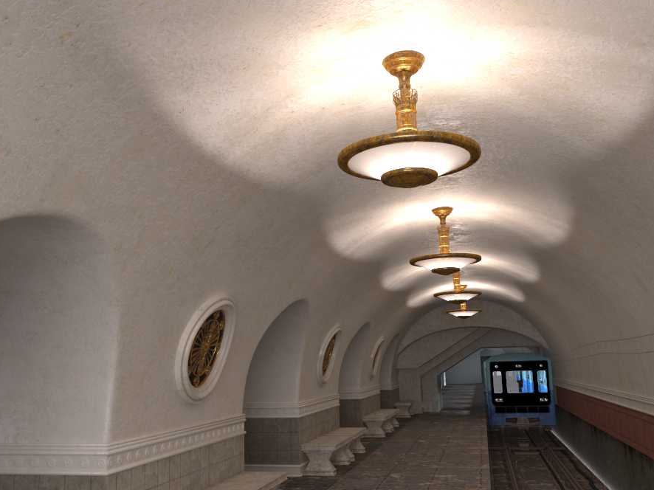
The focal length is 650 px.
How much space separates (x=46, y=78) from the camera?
3.45m

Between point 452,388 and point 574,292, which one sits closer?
point 574,292

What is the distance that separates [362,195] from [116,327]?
11.6 ft

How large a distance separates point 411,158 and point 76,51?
2.14 metres

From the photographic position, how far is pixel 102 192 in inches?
177

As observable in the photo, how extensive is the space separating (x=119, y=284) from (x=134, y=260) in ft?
0.73

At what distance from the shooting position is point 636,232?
22.8 ft

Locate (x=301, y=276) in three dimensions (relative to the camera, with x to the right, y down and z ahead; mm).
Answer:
(-361, 445, 9263)

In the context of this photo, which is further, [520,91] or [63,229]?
[520,91]

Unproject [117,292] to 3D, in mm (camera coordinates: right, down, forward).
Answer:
(-1701, 387, 5306)

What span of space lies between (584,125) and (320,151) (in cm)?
231

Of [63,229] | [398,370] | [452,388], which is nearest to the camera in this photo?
[63,229]

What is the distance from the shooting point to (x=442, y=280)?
17.0m

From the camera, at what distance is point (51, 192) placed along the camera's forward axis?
4.07 metres

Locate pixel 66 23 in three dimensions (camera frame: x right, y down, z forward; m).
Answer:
(-1.29, -1.10, 3.26)

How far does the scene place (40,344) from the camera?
223 inches

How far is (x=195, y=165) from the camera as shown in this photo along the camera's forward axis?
5.14 metres

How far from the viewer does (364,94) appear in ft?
17.4

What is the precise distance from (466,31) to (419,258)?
16.1ft

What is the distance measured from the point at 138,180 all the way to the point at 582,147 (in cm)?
380

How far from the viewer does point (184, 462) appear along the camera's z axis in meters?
6.89

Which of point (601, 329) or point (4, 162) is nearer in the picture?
point (4, 162)

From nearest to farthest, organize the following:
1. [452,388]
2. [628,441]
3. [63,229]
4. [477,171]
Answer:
[63,229] < [477,171] < [628,441] < [452,388]
